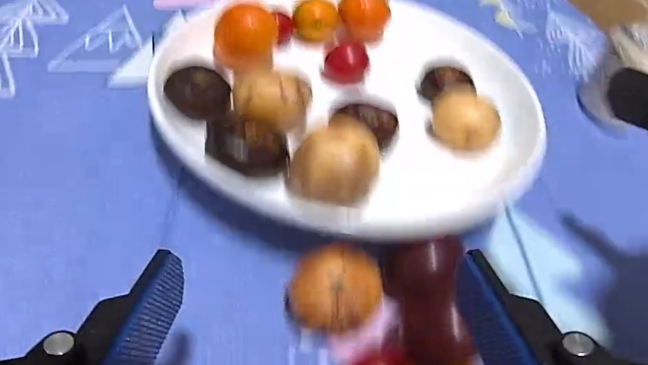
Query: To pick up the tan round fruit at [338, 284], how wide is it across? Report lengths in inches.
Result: 1.6 inches.
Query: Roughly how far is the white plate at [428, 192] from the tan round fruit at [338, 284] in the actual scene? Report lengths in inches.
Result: 3.5 inches.
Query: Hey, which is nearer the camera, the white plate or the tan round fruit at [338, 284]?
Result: The tan round fruit.
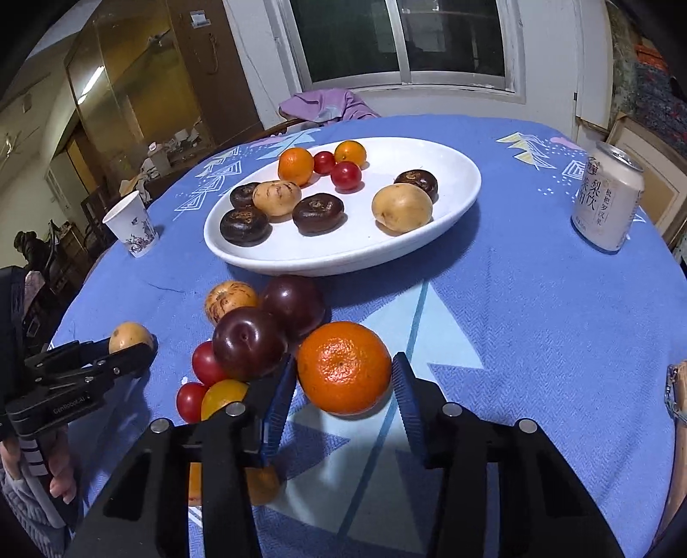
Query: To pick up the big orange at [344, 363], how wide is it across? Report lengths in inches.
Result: 1.7 inches.
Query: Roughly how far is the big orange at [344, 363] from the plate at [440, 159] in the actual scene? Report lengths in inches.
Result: 9.3 inches.
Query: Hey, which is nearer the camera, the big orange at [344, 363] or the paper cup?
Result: The big orange.
